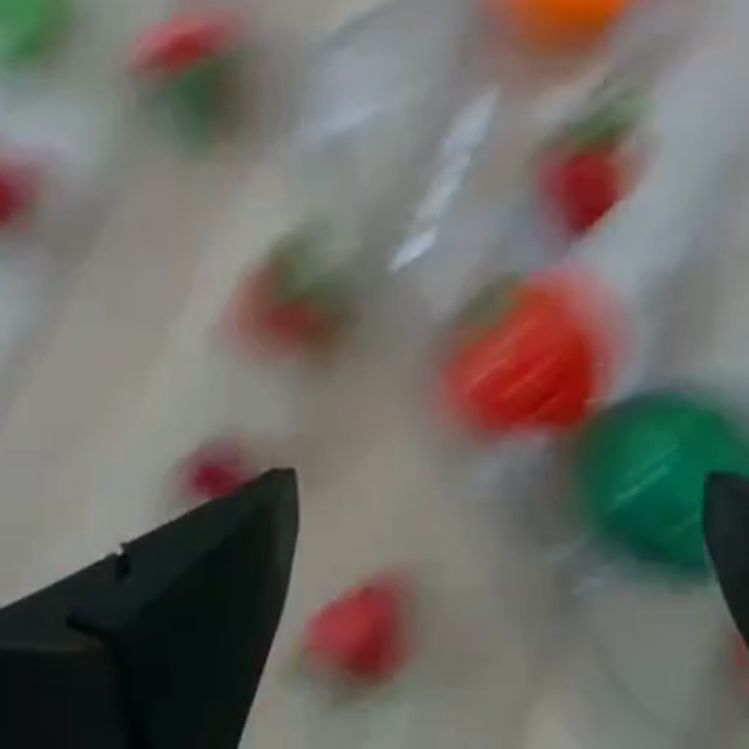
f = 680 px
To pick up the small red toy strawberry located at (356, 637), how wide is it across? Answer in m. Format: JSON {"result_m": 0.032}
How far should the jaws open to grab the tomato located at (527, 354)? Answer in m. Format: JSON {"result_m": 0.044}
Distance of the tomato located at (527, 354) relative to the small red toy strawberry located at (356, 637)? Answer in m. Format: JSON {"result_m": 0.101}
